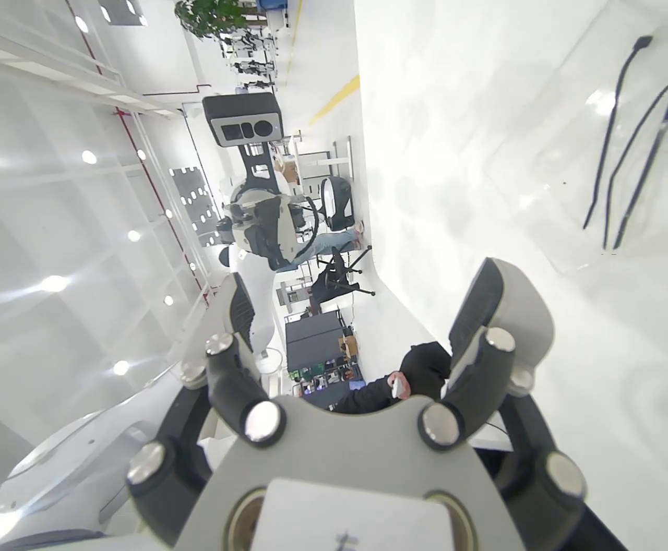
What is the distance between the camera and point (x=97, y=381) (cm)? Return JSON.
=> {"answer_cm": 354.7}
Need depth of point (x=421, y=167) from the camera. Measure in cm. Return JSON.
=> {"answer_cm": 31.0}
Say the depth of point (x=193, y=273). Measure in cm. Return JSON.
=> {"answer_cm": 625.6}
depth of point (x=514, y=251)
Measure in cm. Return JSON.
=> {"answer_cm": 20.3}
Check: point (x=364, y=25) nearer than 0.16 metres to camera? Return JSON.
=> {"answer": false}
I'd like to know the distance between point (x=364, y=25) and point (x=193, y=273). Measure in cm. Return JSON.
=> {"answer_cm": 734.3}
